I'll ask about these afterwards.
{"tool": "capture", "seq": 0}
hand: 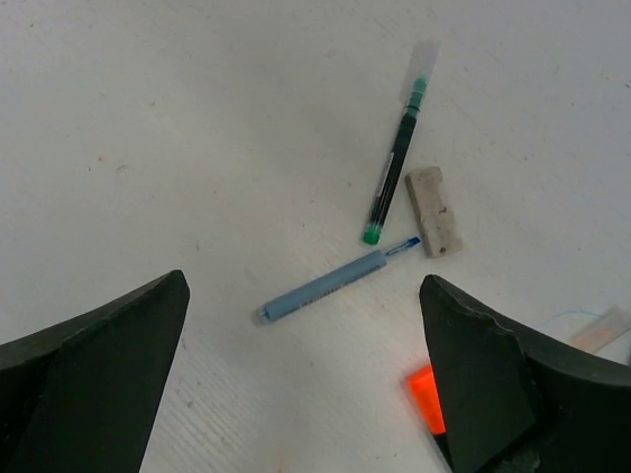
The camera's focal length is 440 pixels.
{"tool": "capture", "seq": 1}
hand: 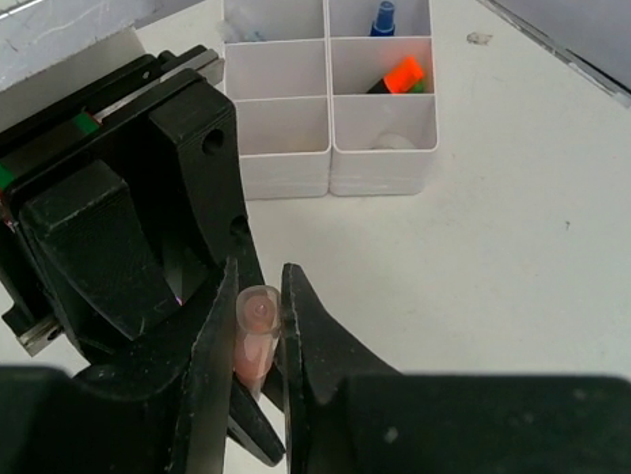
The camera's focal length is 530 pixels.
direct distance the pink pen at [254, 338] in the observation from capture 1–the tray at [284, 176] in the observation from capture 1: 360 mm
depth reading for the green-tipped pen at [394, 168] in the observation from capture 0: 272 mm
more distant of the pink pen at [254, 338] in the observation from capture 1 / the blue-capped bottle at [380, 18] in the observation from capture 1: the blue-capped bottle
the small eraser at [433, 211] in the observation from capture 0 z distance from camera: 264 mm
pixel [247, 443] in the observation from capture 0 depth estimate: 245 mm
